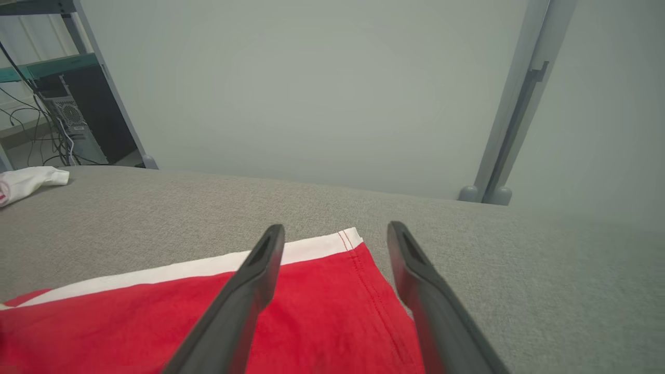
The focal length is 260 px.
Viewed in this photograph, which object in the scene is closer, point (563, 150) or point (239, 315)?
point (239, 315)

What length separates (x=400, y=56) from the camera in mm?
479

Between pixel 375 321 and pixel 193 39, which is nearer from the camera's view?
pixel 375 321

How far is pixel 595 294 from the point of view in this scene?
199 millimetres

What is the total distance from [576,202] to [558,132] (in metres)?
0.18

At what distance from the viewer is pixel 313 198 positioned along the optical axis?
329 millimetres

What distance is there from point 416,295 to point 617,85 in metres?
0.62

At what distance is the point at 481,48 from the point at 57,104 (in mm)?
1552

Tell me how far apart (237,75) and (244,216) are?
43.7 centimetres

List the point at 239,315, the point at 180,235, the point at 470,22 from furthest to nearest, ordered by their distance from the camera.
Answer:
1. the point at 470,22
2. the point at 180,235
3. the point at 239,315

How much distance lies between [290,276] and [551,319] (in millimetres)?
199

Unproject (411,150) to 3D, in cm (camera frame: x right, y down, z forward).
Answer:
(17.8, -13.0, 57.7)

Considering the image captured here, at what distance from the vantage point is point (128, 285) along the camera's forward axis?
0.21 meters

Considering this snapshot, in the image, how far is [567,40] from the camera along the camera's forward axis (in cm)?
40.3

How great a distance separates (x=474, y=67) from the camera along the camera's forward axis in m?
0.46

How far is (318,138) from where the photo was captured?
61.8 cm

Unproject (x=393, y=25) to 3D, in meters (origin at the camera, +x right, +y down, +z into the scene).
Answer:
(0.110, -0.328, 0.455)

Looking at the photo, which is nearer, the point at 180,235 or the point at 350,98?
the point at 180,235

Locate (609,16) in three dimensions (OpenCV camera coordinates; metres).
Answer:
(0.436, -0.300, 0.368)

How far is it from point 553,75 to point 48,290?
739 millimetres

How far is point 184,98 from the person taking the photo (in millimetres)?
650

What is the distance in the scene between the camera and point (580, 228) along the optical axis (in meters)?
0.28

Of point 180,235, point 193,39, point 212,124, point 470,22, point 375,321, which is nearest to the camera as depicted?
point 375,321
